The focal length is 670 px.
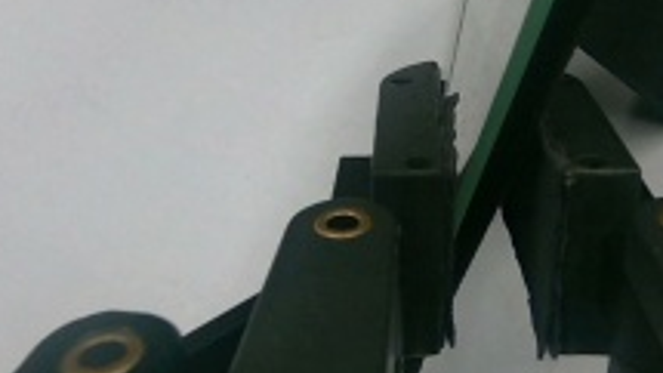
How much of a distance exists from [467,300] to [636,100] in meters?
0.09

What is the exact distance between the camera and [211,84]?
0.24 metres

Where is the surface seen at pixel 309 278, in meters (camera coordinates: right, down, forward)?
(-0.002, 0.009, 0.069)

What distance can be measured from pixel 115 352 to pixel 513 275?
130 millimetres

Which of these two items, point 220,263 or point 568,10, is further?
point 220,263

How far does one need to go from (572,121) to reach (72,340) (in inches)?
2.53

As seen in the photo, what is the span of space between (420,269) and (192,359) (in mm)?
28

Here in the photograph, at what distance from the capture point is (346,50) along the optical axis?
23.9 cm

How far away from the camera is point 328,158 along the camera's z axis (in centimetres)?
21.1

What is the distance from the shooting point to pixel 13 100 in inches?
9.99

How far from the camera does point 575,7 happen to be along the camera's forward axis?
0.219ft

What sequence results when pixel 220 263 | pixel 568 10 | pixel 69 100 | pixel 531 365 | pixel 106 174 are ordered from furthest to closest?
pixel 69 100
pixel 106 174
pixel 220 263
pixel 531 365
pixel 568 10

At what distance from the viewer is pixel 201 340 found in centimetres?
7.6

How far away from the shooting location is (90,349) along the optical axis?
6.5cm

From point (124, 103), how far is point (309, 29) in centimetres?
6.9

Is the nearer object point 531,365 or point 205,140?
point 531,365

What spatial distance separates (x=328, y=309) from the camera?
0.213ft

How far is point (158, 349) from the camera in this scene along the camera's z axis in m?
0.07

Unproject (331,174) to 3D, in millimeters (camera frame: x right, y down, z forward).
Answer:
(1, -4, 207)

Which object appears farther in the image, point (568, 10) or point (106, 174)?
point (106, 174)

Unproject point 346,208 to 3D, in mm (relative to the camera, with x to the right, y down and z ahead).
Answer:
(2, 2, 78)

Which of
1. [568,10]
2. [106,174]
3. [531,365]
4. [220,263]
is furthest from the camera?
[106,174]

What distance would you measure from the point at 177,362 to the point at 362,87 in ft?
0.56
